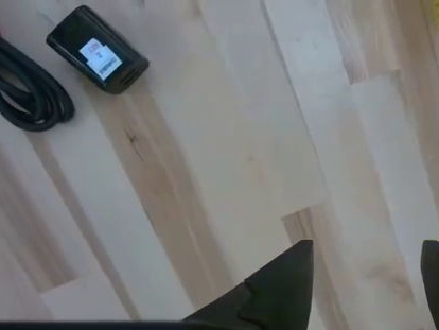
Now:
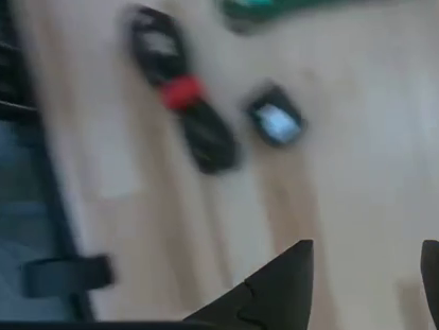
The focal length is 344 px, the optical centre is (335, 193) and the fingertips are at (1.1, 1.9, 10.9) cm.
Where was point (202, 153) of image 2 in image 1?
[16, 105]
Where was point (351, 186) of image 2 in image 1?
[212, 122]
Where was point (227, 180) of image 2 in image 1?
[64, 134]
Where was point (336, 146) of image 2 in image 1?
[187, 81]
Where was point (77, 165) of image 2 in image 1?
out of view
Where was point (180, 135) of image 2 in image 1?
out of view
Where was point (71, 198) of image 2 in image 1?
out of view
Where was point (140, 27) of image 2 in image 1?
out of view
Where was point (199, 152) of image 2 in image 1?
[14, 104]
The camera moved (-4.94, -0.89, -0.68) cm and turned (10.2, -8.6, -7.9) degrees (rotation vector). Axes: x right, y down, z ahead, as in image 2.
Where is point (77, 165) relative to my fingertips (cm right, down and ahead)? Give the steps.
In image 1: out of view, so can't triangulate
Depth by eye ≈ 25.5 cm
Right of the camera ≈ -19.4 cm
Down from the camera ≈ -2.1 cm
From the fingertips = (right, down, depth) - fingertips = (-19.4, -2.1, 25.5) - (1.1, 1.9, 10.9) = (-20.5, -4.0, 14.6) cm
Between the fingers? no
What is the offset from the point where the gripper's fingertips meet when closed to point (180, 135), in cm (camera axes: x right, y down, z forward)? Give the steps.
In image 1: out of view, so can't triangulate
Depth by eye ≈ 24.2 cm
Right of the camera = (x - centre x) × depth / focal length = (180 - 335) × 24.2 / 344 = -10.9 cm
Down from the camera = (y - centre y) × depth / focal length = (135 - 193) × 24.2 / 344 = -4.1 cm
From the fingertips = (right, down, depth) - fingertips = (-10.9, -4.1, 24.2) - (1.1, 1.9, 10.9) = (-12.0, -6.0, 13.3) cm
Between the fingers? no
